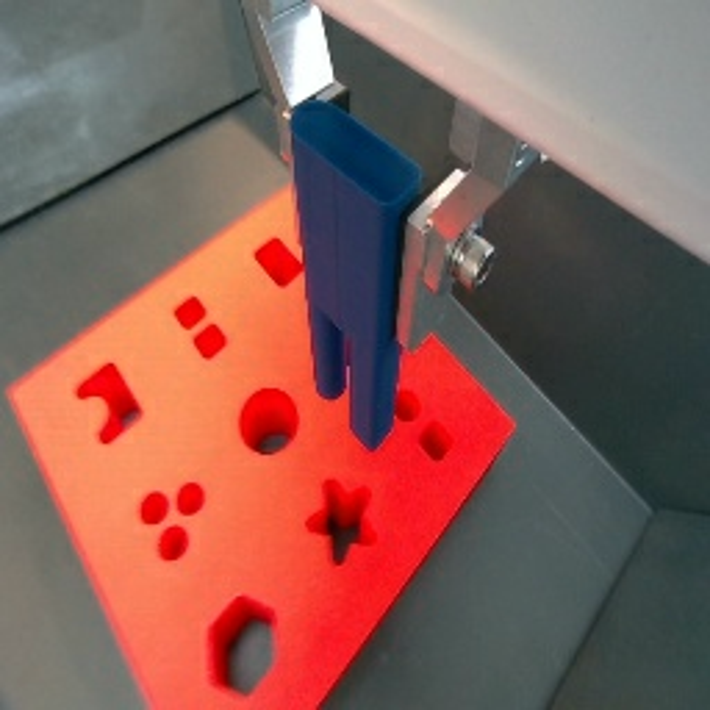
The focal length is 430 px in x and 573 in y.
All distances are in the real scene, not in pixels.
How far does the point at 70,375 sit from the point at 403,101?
0.30m

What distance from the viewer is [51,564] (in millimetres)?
275

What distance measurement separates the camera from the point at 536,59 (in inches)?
2.55

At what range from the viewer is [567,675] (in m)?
0.26

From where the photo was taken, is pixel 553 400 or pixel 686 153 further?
pixel 553 400

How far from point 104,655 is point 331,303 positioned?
0.23 metres

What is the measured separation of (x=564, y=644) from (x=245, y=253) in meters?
0.30

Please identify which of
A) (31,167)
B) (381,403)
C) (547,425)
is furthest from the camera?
(31,167)

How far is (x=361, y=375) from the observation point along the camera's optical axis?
15.8 cm

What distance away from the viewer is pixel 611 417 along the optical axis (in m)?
0.32

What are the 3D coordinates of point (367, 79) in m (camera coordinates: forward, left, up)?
(0.391, -0.019, 0.188)

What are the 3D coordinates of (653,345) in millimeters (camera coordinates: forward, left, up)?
(280, -200, 5)

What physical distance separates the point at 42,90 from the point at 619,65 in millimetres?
491

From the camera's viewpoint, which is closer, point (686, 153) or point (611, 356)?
point (686, 153)

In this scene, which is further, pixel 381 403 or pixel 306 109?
pixel 381 403

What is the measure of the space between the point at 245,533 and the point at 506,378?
22.7 centimetres

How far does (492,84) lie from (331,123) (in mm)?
56

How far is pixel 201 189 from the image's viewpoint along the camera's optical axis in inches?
16.88

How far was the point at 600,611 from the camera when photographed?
0.925 feet

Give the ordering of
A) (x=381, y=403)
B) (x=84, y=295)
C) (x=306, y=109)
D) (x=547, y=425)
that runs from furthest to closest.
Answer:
(x=84, y=295) > (x=547, y=425) > (x=381, y=403) > (x=306, y=109)

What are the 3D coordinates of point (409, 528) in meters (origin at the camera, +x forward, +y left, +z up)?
(0.248, -0.036, -0.075)

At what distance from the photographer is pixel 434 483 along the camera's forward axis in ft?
0.85

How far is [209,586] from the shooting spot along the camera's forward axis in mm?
228
